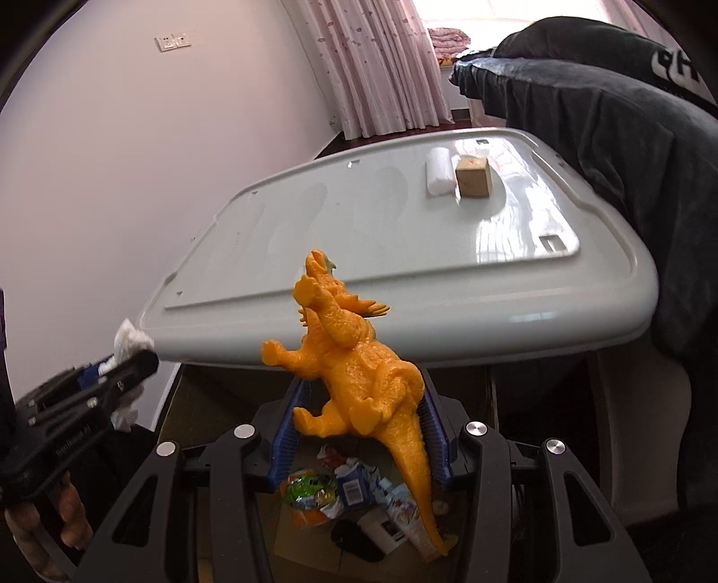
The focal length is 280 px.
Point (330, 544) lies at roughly 35.6 centimetres from the camera.
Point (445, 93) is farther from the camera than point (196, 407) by 116.7 centimetres.
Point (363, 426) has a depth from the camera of 8.1 centimetres.
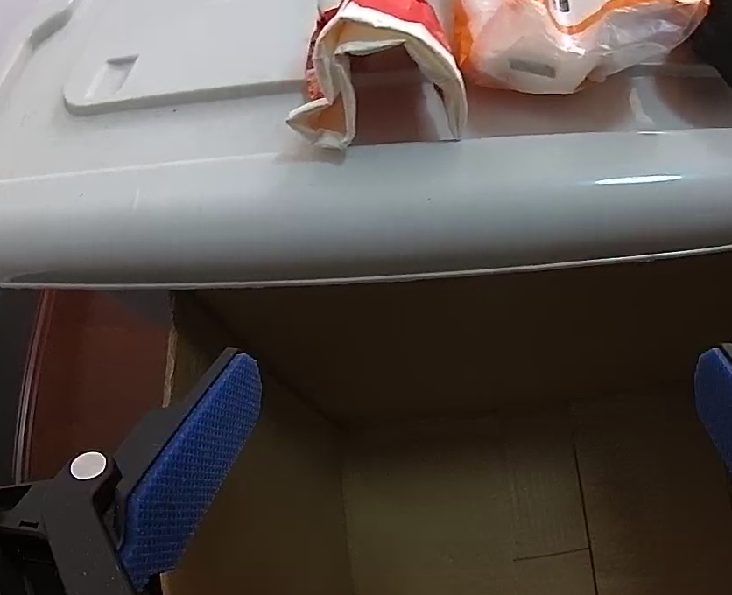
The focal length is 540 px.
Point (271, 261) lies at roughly 16.5 centimetres from the camera.
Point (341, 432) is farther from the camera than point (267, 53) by 27.5 centimetres.
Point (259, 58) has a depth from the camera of 19.7 centimetres.
